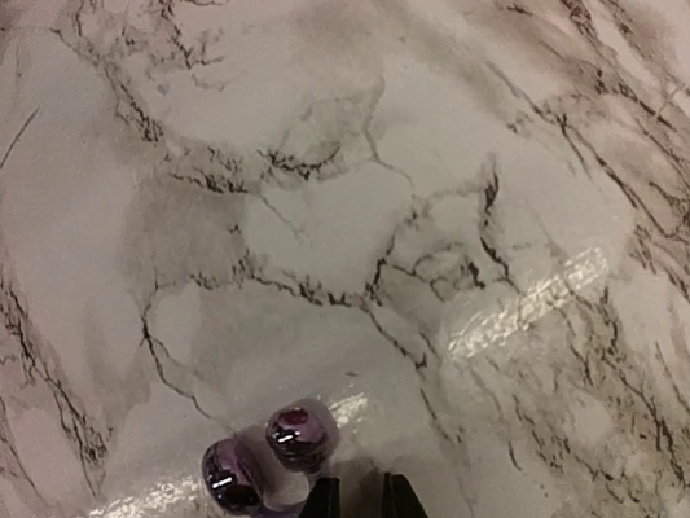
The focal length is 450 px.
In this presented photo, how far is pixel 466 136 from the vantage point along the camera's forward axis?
0.110 metres

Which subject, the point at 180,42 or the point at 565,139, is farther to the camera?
the point at 180,42

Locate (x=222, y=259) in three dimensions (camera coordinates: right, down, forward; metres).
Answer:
(-0.032, 0.000, 0.112)

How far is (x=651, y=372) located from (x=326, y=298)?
0.084m

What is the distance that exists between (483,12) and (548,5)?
2.2 cm

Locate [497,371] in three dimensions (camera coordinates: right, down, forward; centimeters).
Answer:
(3.5, 2.6, 9.7)

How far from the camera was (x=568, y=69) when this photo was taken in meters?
0.110

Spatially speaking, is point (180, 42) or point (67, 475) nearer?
point (67, 475)

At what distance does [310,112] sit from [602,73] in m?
0.086

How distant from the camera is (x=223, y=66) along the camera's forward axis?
0.126m

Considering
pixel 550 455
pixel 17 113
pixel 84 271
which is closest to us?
pixel 550 455

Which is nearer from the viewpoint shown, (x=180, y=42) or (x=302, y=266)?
(x=302, y=266)

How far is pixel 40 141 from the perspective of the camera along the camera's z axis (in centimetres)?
13.3

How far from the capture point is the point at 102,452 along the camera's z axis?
10.6cm

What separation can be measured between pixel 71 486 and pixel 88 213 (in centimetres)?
8.4

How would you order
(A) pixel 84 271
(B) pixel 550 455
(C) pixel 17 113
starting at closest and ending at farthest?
(B) pixel 550 455
(A) pixel 84 271
(C) pixel 17 113

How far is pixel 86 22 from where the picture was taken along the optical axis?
144mm

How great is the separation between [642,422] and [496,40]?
111 mm

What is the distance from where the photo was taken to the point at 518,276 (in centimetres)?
10.0

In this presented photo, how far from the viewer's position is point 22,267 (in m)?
0.123

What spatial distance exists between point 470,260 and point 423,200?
0.061ft

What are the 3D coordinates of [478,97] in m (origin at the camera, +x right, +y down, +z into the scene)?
(0.036, -0.044, 0.111)

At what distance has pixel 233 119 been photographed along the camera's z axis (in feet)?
0.396
